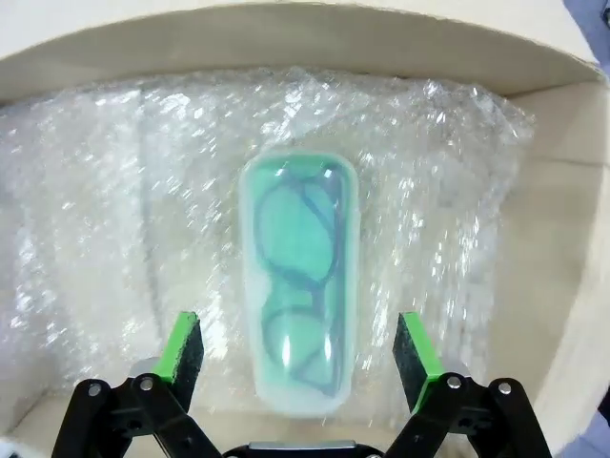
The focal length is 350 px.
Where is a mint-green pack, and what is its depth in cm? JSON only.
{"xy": [300, 286], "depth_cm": 19.1}
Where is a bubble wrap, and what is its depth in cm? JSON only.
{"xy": [115, 190], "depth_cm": 19.5}
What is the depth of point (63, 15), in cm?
9.2
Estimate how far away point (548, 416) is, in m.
0.147
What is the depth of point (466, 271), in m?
0.196
